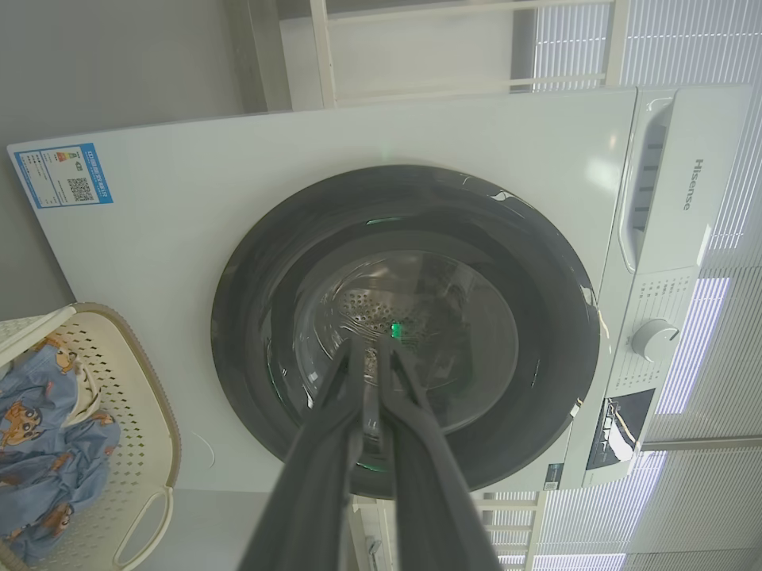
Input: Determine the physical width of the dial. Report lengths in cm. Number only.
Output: 5.3
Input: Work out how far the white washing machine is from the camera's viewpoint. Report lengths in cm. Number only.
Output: 47.2
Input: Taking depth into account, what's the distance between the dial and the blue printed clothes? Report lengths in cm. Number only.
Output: 73.8
